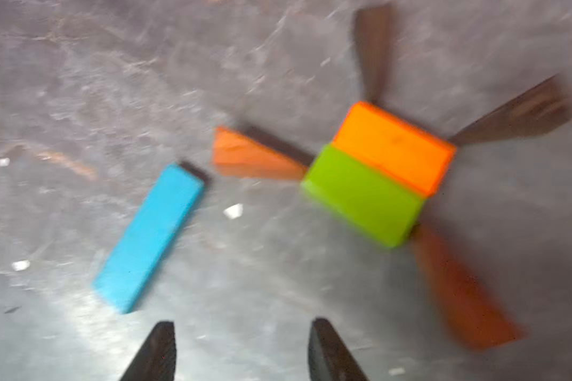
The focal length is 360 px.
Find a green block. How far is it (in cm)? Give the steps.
Position in the image: (345, 184)
Edge pixels: (347, 220), (376, 170)
Span in pixels = sqrt((376 - 347)^2 + (220 - 170)^2) = 58 px
Real span: about 3.2 cm
Distance = focal length * real span / span in pixels = 360 * 3.2 / 58 = 19.9 cm
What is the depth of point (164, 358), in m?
0.084
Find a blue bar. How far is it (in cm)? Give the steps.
Position in the image: (149, 235)
Edge pixels: (129, 226), (165, 249)
Span in pixels = sqrt((165 - 129)^2 + (249 - 226)^2) = 43 px
Real span: about 2.9 cm
Distance = focal length * real span / span in pixels = 360 * 2.9 / 43 = 24.3 cm
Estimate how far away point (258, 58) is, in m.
0.275
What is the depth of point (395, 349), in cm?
20.5
